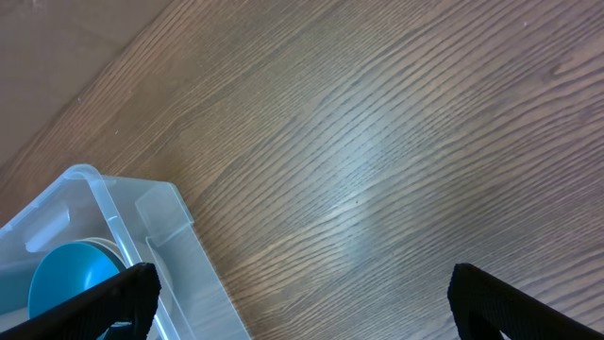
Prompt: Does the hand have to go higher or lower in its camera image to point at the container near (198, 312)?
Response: Down.

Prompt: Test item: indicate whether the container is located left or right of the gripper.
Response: Left.

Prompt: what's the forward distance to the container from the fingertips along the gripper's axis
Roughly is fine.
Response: 23 centimetres.

